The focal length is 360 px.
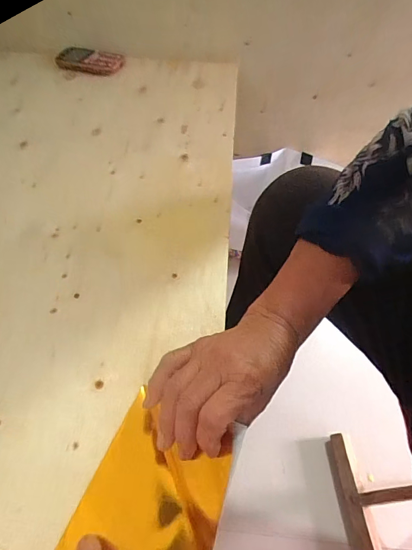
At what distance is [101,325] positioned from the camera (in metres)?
0.374

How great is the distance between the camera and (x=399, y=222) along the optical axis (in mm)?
304

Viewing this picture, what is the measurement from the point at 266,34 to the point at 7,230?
71.4 centimetres

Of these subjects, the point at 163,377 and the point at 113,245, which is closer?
the point at 163,377

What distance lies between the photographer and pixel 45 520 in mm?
275

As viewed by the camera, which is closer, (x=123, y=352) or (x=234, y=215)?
(x=123, y=352)

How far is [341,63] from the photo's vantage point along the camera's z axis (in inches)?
30.13

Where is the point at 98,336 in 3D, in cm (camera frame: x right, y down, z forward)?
(-11.0, 6.3, 36.6)

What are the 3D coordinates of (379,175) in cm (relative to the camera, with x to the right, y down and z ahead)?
(14.3, -8.2, 29.5)

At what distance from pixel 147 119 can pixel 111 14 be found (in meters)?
0.520

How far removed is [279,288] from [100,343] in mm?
187

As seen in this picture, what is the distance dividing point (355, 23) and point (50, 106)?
620 millimetres

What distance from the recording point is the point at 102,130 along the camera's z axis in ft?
1.951

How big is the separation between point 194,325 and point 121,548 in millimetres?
193

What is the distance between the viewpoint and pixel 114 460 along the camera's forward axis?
0.295 metres

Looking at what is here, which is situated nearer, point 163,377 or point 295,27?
point 163,377

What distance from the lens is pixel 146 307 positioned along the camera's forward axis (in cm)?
38.6

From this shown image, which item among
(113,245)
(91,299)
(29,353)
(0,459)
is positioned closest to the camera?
(0,459)

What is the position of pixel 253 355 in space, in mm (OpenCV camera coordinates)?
(38, 64, 283)

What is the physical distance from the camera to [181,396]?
26.7cm

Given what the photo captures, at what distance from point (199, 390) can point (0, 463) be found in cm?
18.6

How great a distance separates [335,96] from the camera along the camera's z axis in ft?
2.656

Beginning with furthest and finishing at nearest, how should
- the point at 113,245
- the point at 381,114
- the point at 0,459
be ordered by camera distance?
the point at 381,114, the point at 113,245, the point at 0,459
